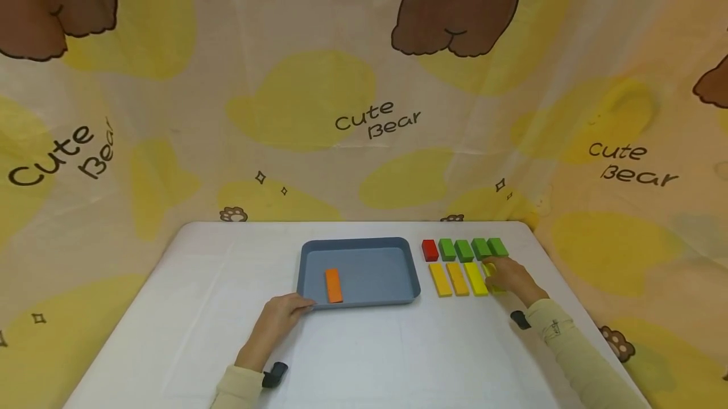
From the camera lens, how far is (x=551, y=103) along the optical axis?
0.587 metres

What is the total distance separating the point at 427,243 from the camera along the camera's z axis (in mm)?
719

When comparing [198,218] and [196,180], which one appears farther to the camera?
[198,218]

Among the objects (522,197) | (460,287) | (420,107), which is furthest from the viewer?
(522,197)

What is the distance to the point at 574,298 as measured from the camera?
636mm

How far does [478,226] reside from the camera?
80.2 cm

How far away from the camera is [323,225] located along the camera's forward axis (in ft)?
2.555

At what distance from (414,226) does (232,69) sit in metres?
0.613

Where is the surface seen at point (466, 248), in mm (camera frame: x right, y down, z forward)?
(262, 131, 712)

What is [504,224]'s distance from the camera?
812mm

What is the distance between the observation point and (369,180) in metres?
0.692

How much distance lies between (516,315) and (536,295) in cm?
8.5

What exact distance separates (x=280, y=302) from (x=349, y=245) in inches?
10.03

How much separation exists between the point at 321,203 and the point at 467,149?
408 millimetres

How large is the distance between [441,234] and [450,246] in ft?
0.169

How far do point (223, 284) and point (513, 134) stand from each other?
78.6 cm

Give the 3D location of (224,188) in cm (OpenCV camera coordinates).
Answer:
(-36.8, -4.4, 68.7)

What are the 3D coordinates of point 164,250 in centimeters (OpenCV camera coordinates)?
(-51.8, 13.2, 68.5)

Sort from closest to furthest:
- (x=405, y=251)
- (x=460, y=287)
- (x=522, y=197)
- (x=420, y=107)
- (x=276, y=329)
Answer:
(x=276, y=329) < (x=420, y=107) < (x=460, y=287) < (x=405, y=251) < (x=522, y=197)

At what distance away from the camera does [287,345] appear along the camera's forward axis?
1.747 ft

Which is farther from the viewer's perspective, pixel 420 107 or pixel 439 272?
pixel 439 272

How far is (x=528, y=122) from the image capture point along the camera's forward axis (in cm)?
61.5

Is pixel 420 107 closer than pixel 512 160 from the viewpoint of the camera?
Yes
